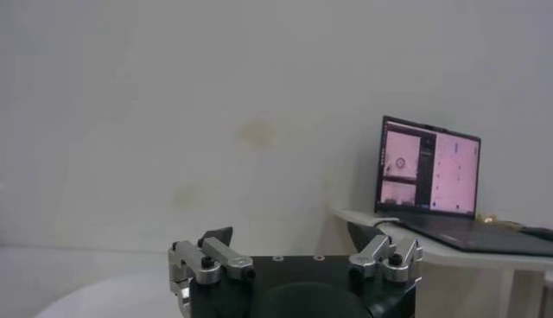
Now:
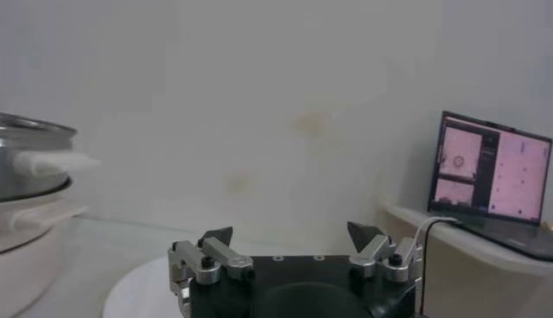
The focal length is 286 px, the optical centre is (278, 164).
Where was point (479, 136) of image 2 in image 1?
[418, 138]
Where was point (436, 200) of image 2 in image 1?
[382, 201]
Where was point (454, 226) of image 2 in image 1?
[397, 226]
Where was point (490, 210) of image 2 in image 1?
[431, 207]
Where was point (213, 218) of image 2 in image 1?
[161, 234]
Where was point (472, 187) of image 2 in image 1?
[414, 186]
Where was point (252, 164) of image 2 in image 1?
[200, 176]
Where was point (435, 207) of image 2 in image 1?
[382, 208]
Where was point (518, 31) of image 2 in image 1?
[445, 41]
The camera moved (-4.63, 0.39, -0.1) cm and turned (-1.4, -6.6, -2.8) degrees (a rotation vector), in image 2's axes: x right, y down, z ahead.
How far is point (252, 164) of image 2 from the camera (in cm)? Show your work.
Same point in image 1: (200, 176)
Lens distortion: small
Without the rotation = (200, 176) rotated by (1.4, 6.6, 2.8) degrees = (234, 166)
Disparity in x = 234 - 252 = -18 px
Pixels from centre = 234 - 278 = -44 px
Depth = (focal length * move right - pixels from centre * move ahead) / disparity = (286 * (-4.63) - (-44) * (-0.1)) / (-18) = (-1324.18 - 4.4) / (-18) = -1328.58 / (-18) = 73.8 cm
